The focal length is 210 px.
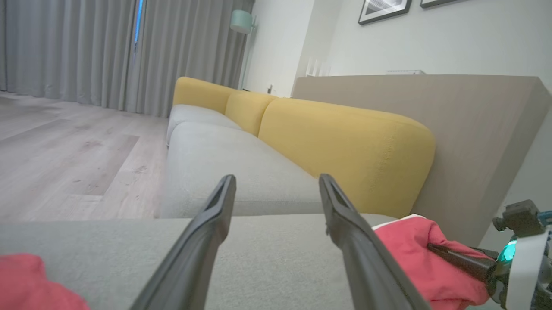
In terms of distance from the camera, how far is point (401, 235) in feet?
1.066

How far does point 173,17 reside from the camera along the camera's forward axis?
2.853 m

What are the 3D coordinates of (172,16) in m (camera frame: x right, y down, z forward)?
(-1.434, -2.071, 2.843)

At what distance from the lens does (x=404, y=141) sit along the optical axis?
0.715 m

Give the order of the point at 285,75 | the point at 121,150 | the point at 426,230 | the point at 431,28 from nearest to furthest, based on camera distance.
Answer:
the point at 426,230 → the point at 431,28 → the point at 121,150 → the point at 285,75

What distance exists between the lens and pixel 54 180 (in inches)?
38.35

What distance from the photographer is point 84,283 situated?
0.657 feet

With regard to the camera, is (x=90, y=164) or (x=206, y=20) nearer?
(x=90, y=164)

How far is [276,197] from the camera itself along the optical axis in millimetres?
630

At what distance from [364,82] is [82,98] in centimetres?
345.2

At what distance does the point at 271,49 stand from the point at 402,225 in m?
2.528

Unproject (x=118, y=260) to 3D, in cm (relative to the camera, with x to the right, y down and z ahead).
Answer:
(-18.5, 11.2, 24.1)

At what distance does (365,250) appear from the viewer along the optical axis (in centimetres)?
7.0

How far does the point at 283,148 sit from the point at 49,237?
1.107 m

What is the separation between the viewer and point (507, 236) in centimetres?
80.1

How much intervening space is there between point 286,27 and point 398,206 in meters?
2.078

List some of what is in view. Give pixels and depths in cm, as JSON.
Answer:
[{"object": "garment", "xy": [409, 241], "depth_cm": 31.3}]

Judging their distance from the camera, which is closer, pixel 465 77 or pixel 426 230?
pixel 426 230
